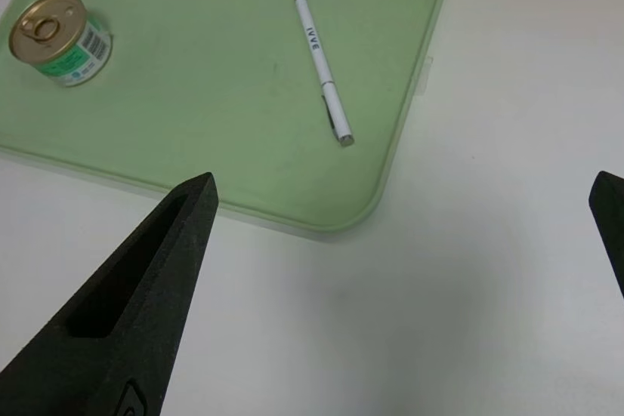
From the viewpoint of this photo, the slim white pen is 32.6cm away.
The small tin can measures 7.3cm across.
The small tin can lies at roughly 36.8cm from the camera.
